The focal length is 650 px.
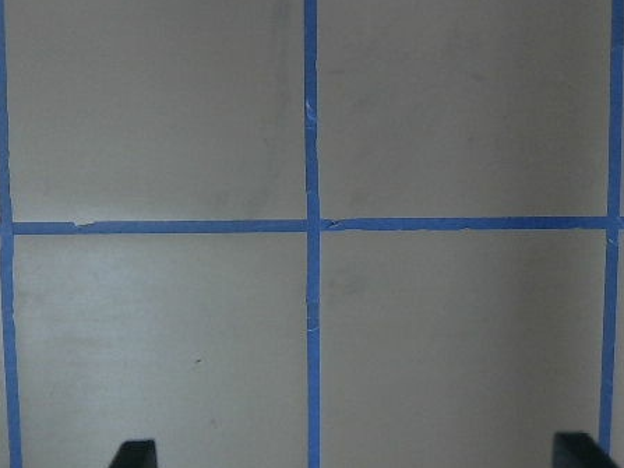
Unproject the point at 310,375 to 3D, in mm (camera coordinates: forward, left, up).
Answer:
(523, 1, -113)

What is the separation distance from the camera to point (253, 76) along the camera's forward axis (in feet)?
1.646

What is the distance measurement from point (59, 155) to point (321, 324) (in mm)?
247

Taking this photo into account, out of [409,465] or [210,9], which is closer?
[210,9]

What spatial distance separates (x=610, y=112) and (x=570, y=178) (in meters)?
0.059

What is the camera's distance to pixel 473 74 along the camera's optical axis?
0.503 metres

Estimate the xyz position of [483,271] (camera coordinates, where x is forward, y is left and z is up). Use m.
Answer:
(0.517, -0.136, -0.030)

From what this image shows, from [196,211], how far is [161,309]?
0.273 feet

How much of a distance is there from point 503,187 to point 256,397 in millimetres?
258

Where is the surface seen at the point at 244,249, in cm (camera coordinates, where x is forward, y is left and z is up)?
(51.4, 5.3, -1.2)

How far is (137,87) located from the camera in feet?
1.646

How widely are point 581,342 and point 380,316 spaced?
0.531 feet

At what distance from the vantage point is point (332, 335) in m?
0.520

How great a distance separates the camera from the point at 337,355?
1.712ft

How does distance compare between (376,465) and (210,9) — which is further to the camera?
(376,465)

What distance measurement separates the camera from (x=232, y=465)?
52.9 cm

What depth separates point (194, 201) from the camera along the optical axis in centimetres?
51.0

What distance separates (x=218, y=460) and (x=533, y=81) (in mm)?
392

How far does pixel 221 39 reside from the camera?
0.499 meters

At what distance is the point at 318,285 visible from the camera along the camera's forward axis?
0.517m
